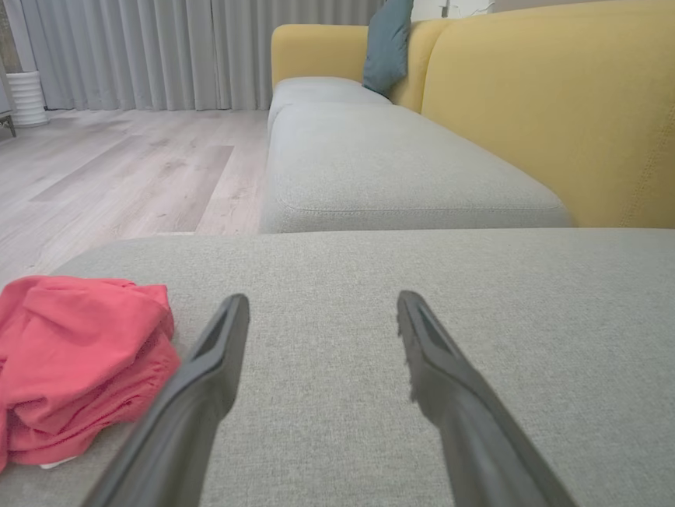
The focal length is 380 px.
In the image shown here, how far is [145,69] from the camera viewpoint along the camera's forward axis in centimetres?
330.7

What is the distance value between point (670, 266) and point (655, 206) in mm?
317

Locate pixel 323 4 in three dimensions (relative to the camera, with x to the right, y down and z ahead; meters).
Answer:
(-0.124, -2.121, 3.287)

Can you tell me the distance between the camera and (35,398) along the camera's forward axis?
180 mm

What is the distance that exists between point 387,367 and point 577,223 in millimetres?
659

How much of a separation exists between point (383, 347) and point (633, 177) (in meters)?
0.619

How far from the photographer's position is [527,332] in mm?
295

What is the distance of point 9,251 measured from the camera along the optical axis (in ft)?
3.653

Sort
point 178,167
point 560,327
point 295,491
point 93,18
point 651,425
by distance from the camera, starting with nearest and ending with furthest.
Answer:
point 295,491
point 651,425
point 560,327
point 178,167
point 93,18

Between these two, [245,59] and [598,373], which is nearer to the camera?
[598,373]

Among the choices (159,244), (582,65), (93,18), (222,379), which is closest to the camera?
(222,379)

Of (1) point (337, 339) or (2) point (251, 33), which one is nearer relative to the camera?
(1) point (337, 339)

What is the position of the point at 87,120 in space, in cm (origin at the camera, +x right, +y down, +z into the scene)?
(-201.4, -107.6, 297.4)

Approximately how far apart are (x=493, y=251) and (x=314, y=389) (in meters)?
0.275

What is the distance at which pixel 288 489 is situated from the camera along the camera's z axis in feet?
0.619

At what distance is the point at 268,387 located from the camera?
24.3 cm

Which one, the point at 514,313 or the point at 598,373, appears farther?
the point at 514,313

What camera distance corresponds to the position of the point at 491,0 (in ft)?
5.464

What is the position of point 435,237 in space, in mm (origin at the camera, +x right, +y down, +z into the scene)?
(118, -18, 463)

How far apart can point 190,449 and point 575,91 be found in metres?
0.918

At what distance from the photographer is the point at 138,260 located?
39.7 centimetres

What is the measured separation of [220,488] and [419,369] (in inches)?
6.36

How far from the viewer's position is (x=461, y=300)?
1.087ft
